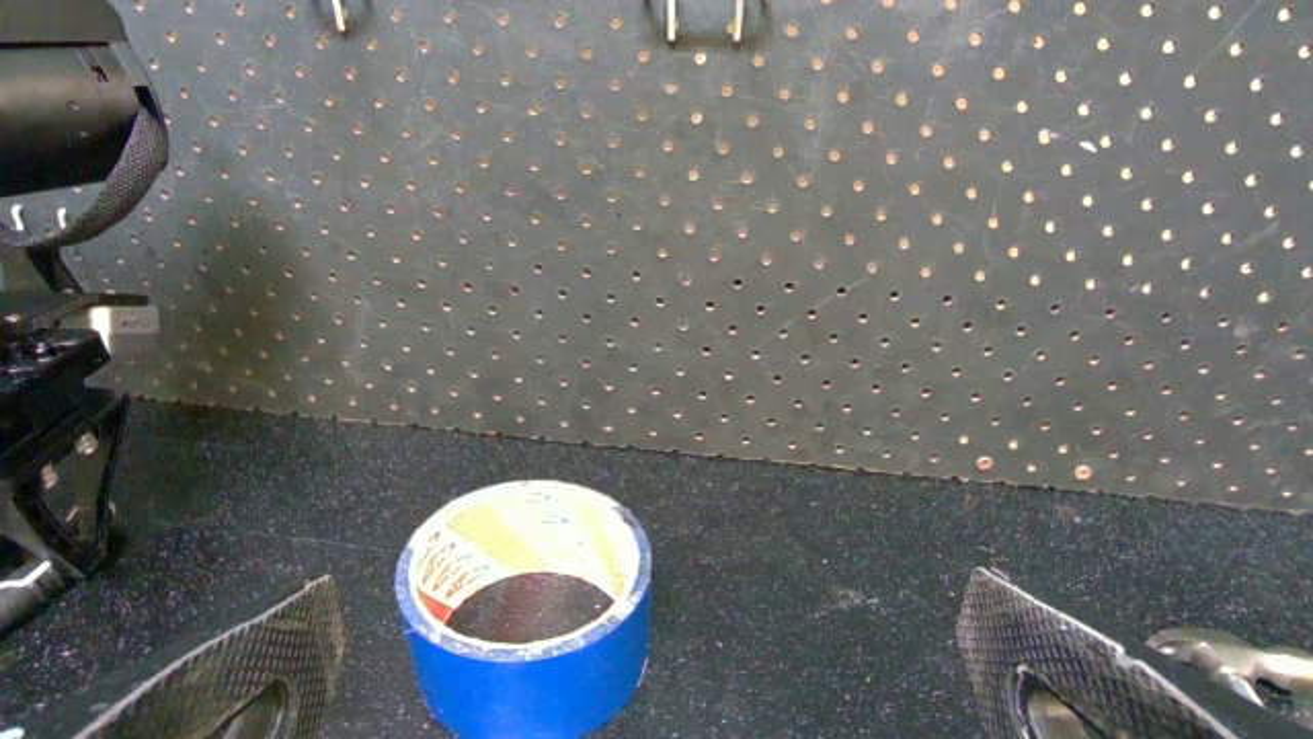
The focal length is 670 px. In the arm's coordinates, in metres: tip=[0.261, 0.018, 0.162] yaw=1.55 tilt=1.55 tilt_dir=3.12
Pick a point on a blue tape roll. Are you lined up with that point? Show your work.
Blue tape roll: pixel (530, 614)
Going straight down, the gripper lands: below the image
Offset right in the image ~ -0.047 m
Offset up in the image ~ 0.118 m
Image right, in the arm's axes = (cos(yaw), sin(yaw)) = (cos(1.55), sin(1.55)) = (0.021, 1.000)
Image up, in the arm's axes = (-sin(yaw), cos(yaw)) = (-1.000, 0.021)
Move = offset right * image right + offset up * image up = -0.047 * (0.021, 1.000) + 0.118 * (-1.000, 0.021) = (-0.119, -0.045) m
New position = tip + move = (0.261, 0.018) + (-0.119, -0.045) = (0.142, -0.027) m
Distance to move = sqrt((-0.119)**2 + (-0.045)**2) = 0.127 m
Lined up (within 0.02 m)? 0.127 >= 0.02, so no
